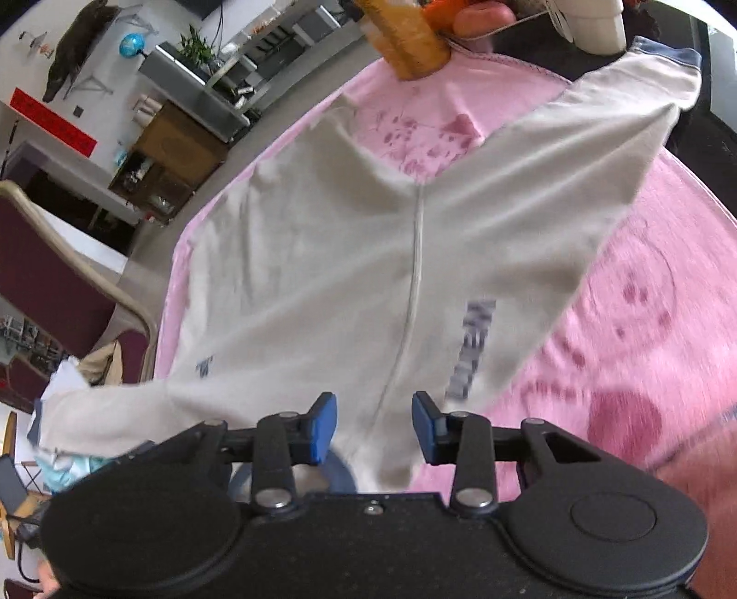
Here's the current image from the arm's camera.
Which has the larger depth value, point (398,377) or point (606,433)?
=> Point (398,377) sits farther back.
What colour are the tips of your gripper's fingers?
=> The inner faces of the fingertips are blue.
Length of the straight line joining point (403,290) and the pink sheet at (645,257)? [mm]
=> 176 mm or so.
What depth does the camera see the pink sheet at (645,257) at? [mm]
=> 163 mm from the camera.
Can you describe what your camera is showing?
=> A light grey-beige garment with dark lettering is spread out on a pink patterned cloth in front of an open black gripper, with a dark red chair and a room with shelves and cabinets in the background.
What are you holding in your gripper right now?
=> Nothing, the jaws look open and empty.
